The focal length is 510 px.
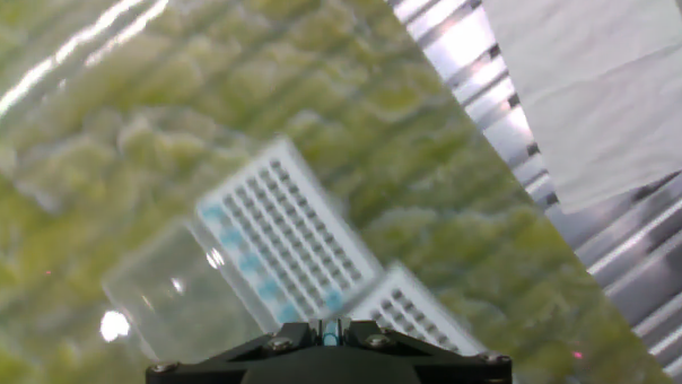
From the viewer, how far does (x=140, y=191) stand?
41.6 cm

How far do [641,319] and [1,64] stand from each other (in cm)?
55.5

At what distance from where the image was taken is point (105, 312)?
0.42 meters

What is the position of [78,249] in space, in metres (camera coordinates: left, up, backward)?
(0.215, -0.047, -0.419)

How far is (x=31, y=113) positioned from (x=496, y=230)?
389 millimetres

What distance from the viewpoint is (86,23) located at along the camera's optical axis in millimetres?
415

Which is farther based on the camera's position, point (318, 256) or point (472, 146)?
point (472, 146)

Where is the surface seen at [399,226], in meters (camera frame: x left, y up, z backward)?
(-0.047, -0.028, -0.410)

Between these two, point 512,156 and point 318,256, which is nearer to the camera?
point 318,256

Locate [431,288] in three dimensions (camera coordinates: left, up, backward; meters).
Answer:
(-0.073, -0.077, -0.410)

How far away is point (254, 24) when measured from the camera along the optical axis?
0.41 metres

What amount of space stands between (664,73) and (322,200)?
286 millimetres

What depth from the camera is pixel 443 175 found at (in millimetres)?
408

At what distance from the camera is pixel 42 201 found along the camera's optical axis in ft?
1.38

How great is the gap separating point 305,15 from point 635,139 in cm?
27.8

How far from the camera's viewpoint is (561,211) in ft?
1.33

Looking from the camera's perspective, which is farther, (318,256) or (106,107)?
(106,107)

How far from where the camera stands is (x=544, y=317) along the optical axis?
0.41 m

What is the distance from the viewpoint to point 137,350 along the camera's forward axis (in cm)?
41.9

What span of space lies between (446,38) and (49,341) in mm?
406

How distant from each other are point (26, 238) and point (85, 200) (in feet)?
0.19
